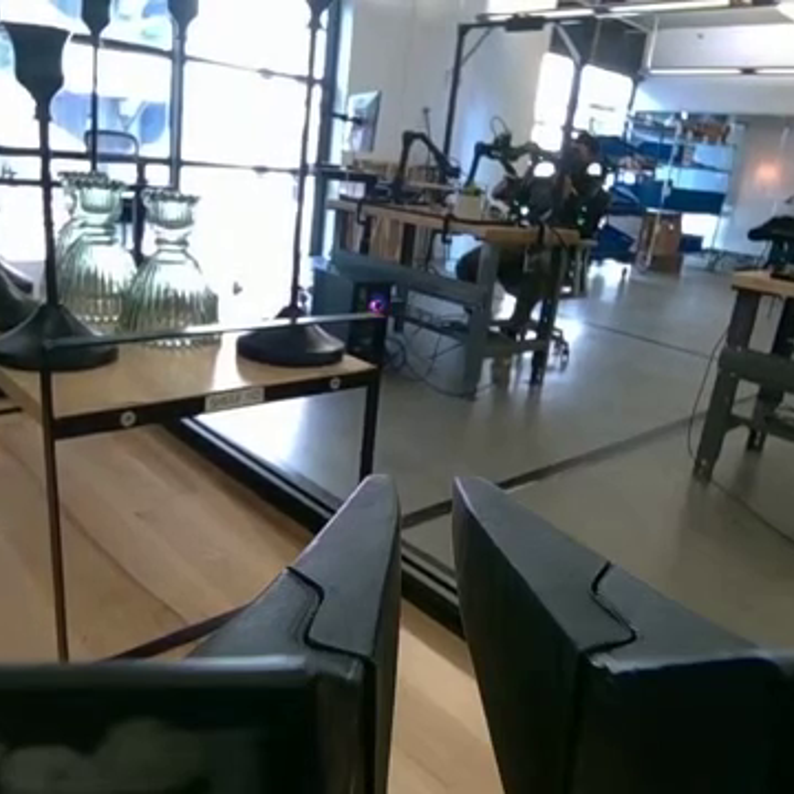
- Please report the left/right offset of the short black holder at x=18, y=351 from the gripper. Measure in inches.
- 7.8 inches left
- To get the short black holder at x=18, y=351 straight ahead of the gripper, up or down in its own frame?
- down
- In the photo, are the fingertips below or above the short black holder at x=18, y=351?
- below
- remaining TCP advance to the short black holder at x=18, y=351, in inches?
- approx. 10.4 inches
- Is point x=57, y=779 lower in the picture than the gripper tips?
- yes
